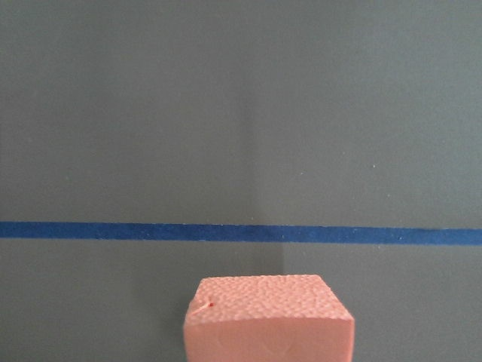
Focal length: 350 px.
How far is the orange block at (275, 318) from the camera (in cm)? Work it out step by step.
True size ~ 6.1 cm
Endpoints: (185, 318), (352, 318)
Size in the image = 352 - 185 = 167 px
Depth = focal length * true size / size in the image = 350 * 6.1 / 167 = 12.8 cm
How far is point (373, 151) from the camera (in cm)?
20.9
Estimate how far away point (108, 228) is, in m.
0.205
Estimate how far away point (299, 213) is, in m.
0.207
